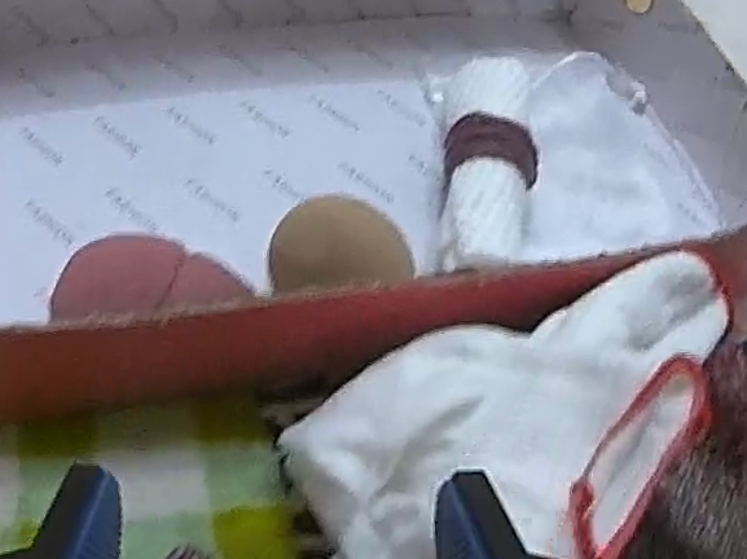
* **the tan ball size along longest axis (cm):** 4
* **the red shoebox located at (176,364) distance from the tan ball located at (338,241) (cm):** 5
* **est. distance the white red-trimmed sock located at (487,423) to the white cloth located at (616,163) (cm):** 17
